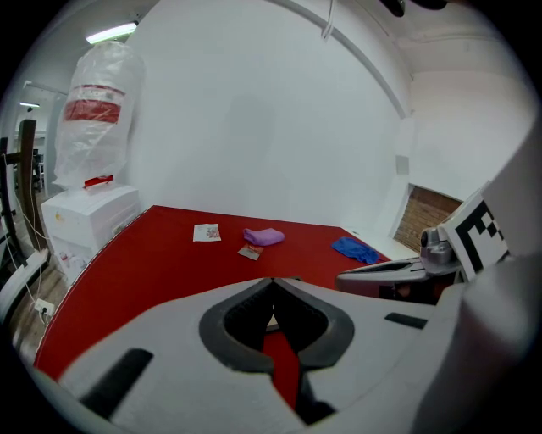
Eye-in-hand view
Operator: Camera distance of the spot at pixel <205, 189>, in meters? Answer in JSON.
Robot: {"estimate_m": 0.522}
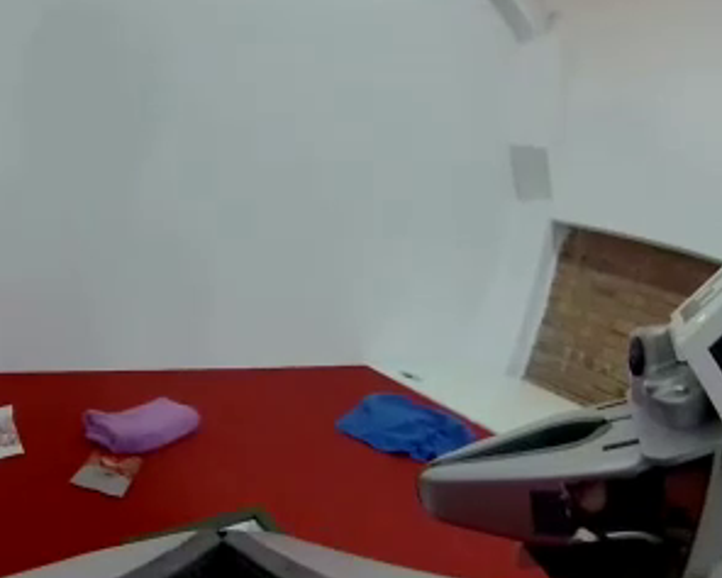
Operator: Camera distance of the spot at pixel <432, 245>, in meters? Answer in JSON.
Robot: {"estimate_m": 1.191}
